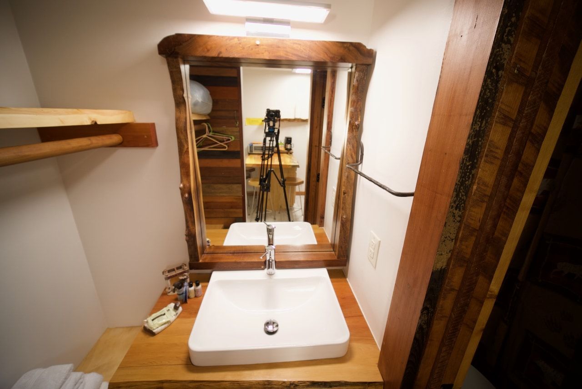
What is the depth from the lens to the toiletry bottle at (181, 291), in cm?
90.5
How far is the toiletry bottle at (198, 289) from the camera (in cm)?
92.8
